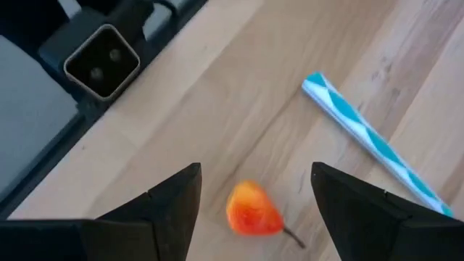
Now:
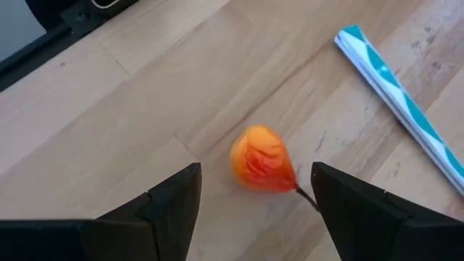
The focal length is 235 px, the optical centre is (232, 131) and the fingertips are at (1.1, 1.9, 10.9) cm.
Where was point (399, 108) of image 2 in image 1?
[364, 142]
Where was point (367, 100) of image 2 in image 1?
[337, 136]
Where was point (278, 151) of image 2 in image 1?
[263, 203]
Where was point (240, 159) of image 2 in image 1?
[233, 213]
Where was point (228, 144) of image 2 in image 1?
[223, 199]
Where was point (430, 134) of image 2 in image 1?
[392, 160]
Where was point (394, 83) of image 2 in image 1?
[357, 119]
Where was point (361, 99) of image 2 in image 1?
[332, 136]
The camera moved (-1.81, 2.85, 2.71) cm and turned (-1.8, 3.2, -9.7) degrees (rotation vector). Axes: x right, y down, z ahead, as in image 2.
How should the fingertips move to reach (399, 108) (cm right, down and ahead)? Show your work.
Match in image 1: (364, 142)
Lens distortion: small
Corrected for the turn = (364, 142) rotated by (1.8, -3.2, 9.7) degrees = (344, 155)
Disparity in x = 344 - 399 = -55 px
Pixels from centre = 344 - 232 = 112 px
Depth = (focal length * move right - pixels from centre * move ahead) / disparity = (235 * (-1.81) - 112 * 2.71) / (-55) = (-425.35 - 303.52) / (-55) = -728.87 / (-55) = 13.3 cm
Right of the camera = (x - centre x) * depth / focal length = (399 - 232) * 13.3 / 235 = 9.5 cm
Down from the camera = (y - centre y) * depth / focal length = (108 - 131) * 13.3 / 235 = -1.3 cm
Offset = (right, down, depth) - fingertips = (9.5, -1.3, 13.3) - (1.1, 1.9, 10.9) = (8.4, -3.2, 2.4) cm
Would closing now pinch that exact spot? no
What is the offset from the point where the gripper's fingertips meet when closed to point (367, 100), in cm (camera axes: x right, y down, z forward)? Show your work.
Match in image 1: (337, 136)
Lens distortion: small
Corrected for the turn = (337, 136) rotated by (1.8, -3.2, 9.7) degrees = (320, 145)
Disparity in x = 320 - 367 = -47 px
Pixels from centre = 320 - 232 = 88 px
Depth = (focal length * move right - pixels from centre * move ahead) / disparity = (235 * (-1.81) - 88 * 2.71) / (-47) = (-425.35 - 238.48) / (-47) = -663.83 / (-47) = 14.1 cm
Right of the camera = (x - centre x) * depth / focal length = (367 - 232) * 14.1 / 235 = 8.1 cm
Down from the camera = (y - centre y) * depth / focal length = (100 - 131) * 14.1 / 235 = -1.9 cm
Offset = (right, down, depth) - fingertips = (8.1, -1.9, 14.1) - (1.1, 1.9, 10.9) = (7.0, -3.8, 3.2) cm
Would closing now pinch that exact spot? no
